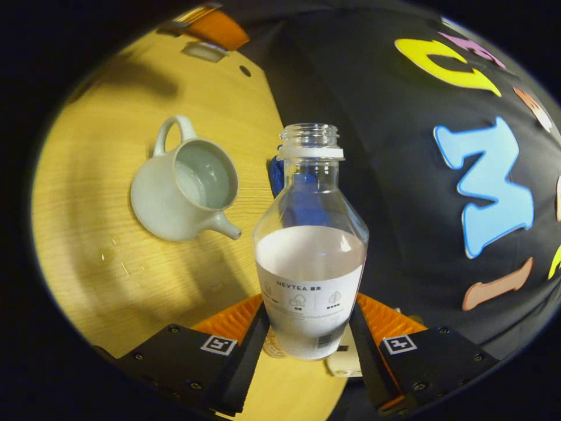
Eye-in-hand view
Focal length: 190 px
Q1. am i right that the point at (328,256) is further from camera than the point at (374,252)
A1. No.

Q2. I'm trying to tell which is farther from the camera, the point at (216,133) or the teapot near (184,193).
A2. The point at (216,133).

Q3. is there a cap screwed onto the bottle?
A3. No, it's open

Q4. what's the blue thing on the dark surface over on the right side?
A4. A blue letter M cutout

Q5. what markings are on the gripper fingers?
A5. Each finger has a black-and-white square fiducial-style tag on it.

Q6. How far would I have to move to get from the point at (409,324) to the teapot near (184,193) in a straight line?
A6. 16.1 cm.

